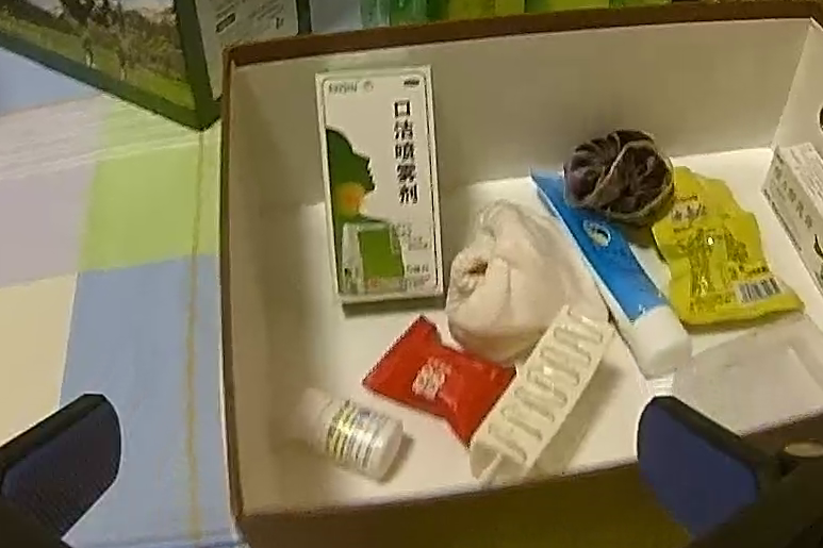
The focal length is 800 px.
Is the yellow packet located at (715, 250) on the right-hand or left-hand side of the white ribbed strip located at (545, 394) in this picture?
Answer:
right
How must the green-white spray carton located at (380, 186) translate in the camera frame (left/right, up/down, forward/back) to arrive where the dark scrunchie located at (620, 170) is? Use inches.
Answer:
5.1 in right, 0.4 in up, 1.2 in forward
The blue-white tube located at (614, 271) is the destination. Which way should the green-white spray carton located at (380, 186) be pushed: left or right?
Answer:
right
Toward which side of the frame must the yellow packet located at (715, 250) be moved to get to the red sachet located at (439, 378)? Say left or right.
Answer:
left
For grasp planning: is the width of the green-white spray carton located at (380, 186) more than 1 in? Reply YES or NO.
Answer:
YES
